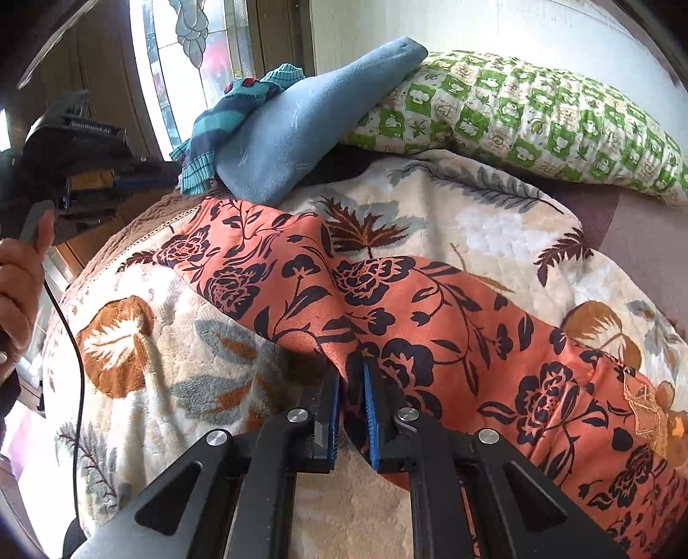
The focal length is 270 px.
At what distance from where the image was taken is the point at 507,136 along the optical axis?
25.0cm

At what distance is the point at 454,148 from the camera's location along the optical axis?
30.9 cm

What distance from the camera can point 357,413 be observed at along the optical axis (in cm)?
10.2

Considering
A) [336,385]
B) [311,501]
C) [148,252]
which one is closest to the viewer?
[336,385]

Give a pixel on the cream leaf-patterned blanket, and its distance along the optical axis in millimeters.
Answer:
(172, 387), 163 millimeters

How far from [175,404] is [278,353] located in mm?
92

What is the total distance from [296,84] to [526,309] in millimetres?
434

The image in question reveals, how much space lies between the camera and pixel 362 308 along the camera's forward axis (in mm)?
190

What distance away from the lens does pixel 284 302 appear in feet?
0.55

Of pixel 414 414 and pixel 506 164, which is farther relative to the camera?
pixel 506 164

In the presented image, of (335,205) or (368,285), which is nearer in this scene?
(368,285)

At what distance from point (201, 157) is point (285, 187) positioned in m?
0.15

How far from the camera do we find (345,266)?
0.23 meters

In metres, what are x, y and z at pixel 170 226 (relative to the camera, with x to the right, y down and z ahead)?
(-0.265, -0.102, 0.322)

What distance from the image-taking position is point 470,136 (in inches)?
10.96

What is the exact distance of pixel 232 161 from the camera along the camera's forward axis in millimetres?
303

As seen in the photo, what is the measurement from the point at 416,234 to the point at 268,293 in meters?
0.16

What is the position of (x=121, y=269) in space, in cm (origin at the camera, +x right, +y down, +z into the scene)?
(-30.7, -3.4, 26.0)

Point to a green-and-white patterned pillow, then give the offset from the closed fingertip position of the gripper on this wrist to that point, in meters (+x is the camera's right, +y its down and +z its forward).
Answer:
[538, 116], offset (0.236, -0.259, 0.083)
